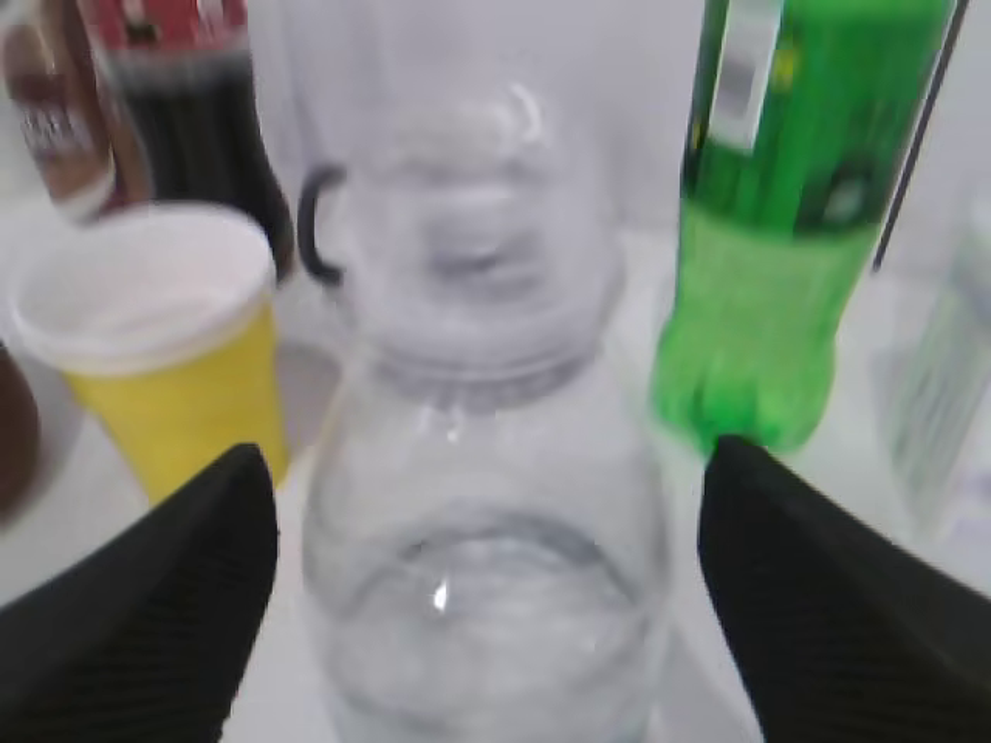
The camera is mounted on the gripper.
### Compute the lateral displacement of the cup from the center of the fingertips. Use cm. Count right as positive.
-7.2

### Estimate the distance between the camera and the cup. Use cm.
18.7

